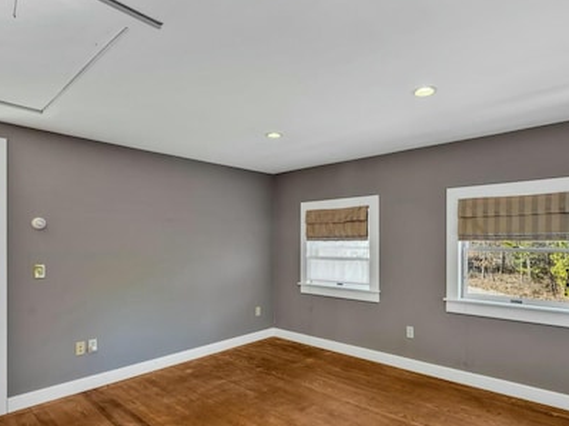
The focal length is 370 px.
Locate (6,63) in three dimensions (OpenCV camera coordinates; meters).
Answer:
(-1.54, -0.82, 2.19)

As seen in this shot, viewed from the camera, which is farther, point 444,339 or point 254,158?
point 254,158

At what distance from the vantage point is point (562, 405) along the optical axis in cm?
289

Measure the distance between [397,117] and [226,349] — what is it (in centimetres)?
352

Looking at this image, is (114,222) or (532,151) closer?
(532,151)

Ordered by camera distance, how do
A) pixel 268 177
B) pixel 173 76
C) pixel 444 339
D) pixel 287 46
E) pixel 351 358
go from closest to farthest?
pixel 287 46 → pixel 173 76 → pixel 444 339 → pixel 351 358 → pixel 268 177

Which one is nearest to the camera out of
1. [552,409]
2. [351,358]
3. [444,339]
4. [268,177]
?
[552,409]

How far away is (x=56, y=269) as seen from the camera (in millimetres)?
3483

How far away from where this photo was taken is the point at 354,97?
264cm

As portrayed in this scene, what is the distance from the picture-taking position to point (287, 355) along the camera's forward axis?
14.7 feet

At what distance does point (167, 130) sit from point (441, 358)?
3.53m

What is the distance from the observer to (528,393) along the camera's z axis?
306 centimetres

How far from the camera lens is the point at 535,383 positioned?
120 inches

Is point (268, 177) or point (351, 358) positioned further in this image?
point (268, 177)

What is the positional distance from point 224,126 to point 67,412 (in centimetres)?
280

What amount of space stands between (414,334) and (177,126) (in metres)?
3.21

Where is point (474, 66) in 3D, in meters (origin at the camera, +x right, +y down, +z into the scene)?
(1.10, -0.84, 2.13)

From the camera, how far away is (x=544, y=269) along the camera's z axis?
312 cm

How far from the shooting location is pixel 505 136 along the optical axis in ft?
11.2

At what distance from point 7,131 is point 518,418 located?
488 centimetres

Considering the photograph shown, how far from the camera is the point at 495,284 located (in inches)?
134

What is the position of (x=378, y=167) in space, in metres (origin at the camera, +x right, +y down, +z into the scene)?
(1.14, -0.53, 4.35)

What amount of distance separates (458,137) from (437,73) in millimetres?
1559
